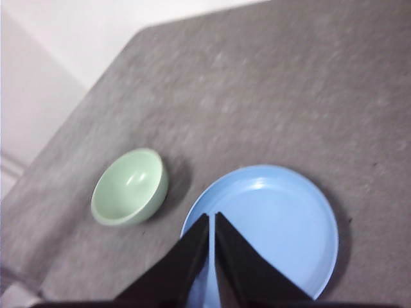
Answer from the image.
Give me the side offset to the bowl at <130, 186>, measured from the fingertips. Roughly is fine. left 15 centimetres
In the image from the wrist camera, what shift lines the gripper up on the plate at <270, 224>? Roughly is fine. right 8 centimetres; down 15 centimetres
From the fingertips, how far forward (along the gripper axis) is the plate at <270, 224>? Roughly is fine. 21 centimetres
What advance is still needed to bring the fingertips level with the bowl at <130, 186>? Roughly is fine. 37 centimetres
